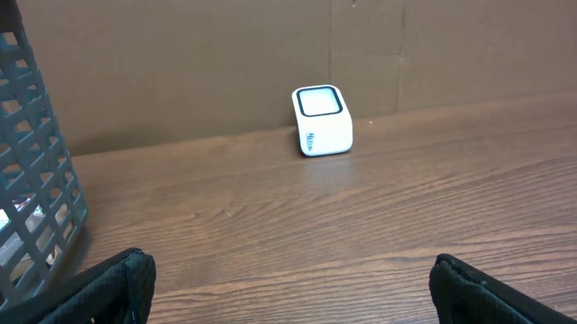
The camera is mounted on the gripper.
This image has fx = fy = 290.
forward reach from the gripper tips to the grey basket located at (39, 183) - 6 in
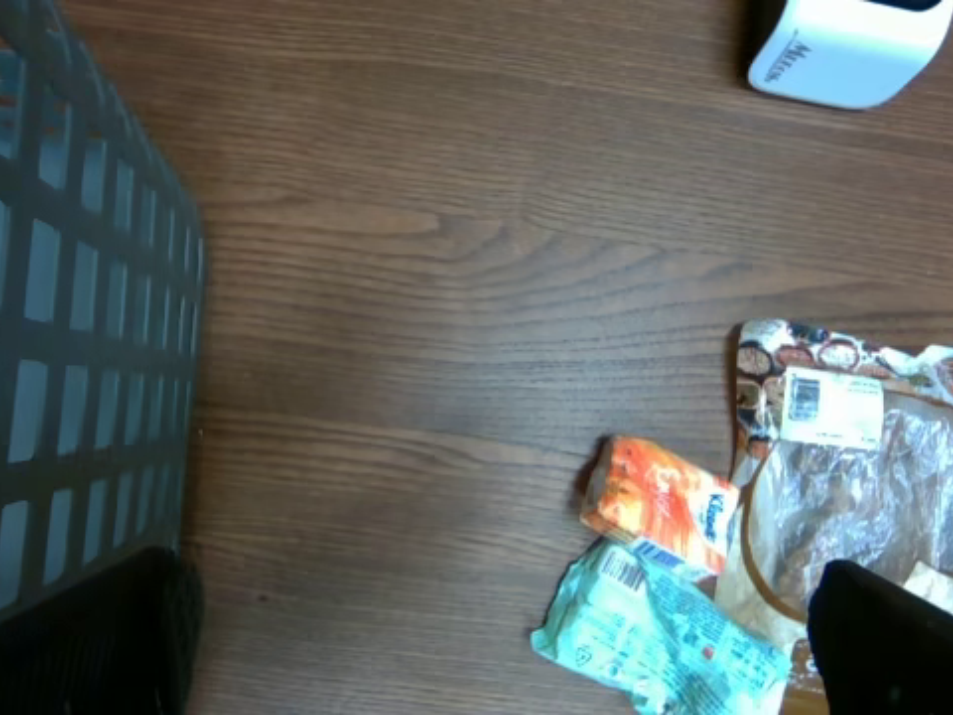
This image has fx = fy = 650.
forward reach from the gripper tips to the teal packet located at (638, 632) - 7 in
